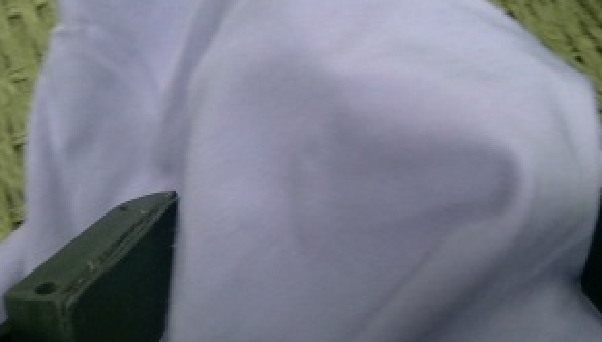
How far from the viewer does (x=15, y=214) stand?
154 mm

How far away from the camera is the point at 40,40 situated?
0.570 ft

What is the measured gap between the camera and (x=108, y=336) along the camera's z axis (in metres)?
0.07

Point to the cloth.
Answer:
[344,171]

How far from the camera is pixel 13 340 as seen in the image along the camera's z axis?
0.06 meters

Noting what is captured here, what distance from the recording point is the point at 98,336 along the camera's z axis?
6.4 centimetres

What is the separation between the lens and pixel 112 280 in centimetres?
6.8

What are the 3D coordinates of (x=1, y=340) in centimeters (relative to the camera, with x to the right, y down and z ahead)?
(-3.9, 2.2, 6.1)

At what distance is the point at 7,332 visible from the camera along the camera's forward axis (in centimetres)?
6.1

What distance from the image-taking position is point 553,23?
0.15m
